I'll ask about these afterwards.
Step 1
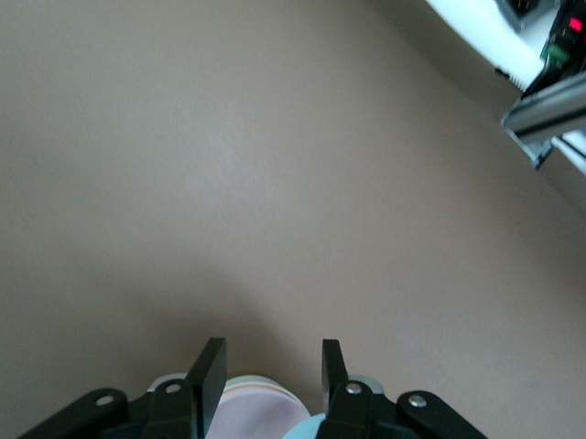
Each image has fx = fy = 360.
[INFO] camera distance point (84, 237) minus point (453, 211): -64 millimeters
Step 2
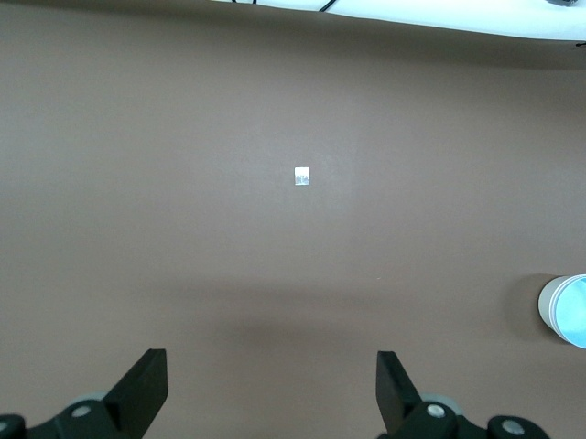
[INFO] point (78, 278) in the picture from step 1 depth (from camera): 320 millimeters
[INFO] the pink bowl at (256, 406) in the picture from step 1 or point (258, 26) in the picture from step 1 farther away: point (258, 26) in the picture from step 1
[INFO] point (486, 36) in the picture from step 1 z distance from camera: 411 millimeters
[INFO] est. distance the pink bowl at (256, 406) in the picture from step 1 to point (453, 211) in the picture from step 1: 280 millimeters
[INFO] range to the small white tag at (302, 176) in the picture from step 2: 611 millimeters
